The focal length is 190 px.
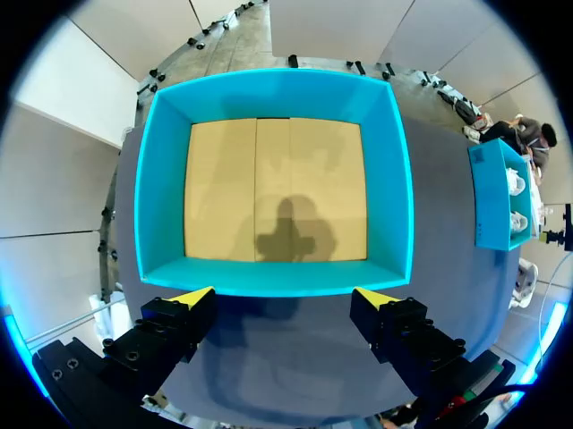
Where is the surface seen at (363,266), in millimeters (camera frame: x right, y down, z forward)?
(130, 80, 291)

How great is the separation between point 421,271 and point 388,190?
244 mm

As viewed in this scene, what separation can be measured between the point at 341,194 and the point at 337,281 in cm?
17.2

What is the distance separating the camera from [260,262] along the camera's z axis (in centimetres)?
33.6

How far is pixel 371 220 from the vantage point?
325 millimetres

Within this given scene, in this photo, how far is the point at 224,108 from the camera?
0.294m

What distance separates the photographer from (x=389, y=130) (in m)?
0.231

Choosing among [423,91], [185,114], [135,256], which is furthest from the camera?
[423,91]

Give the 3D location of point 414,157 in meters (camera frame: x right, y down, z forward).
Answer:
(0.300, -0.141, 0.346)

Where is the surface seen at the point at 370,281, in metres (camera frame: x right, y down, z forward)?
(0.108, 0.080, 0.213)

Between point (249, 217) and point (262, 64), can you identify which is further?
point (262, 64)

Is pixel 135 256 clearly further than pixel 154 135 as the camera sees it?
Yes

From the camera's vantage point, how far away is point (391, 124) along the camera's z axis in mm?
219

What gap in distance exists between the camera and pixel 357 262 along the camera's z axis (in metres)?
0.326

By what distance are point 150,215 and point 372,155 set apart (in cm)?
38.0

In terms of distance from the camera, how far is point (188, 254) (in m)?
0.337

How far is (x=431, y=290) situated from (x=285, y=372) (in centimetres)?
41.1

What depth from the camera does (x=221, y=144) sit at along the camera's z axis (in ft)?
1.106

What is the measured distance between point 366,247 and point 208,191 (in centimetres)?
32.2

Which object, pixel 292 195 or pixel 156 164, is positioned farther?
pixel 292 195

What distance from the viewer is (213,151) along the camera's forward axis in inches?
13.28

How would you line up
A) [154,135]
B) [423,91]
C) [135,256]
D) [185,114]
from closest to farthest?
[154,135] → [185,114] → [135,256] → [423,91]

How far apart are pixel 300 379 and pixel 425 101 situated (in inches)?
82.36
